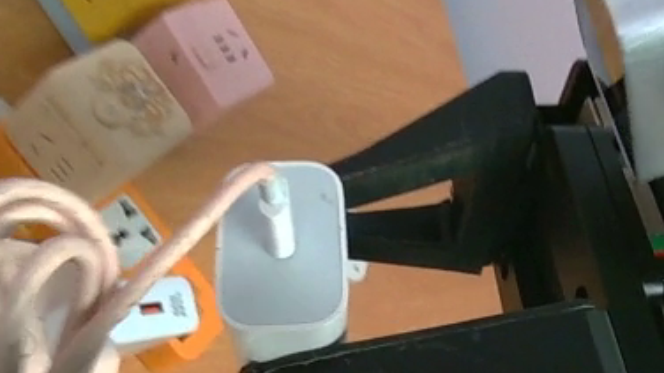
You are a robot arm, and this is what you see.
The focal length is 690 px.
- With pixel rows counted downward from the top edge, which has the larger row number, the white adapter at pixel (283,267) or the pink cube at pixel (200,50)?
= the white adapter
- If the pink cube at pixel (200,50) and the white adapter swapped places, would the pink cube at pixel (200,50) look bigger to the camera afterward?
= yes
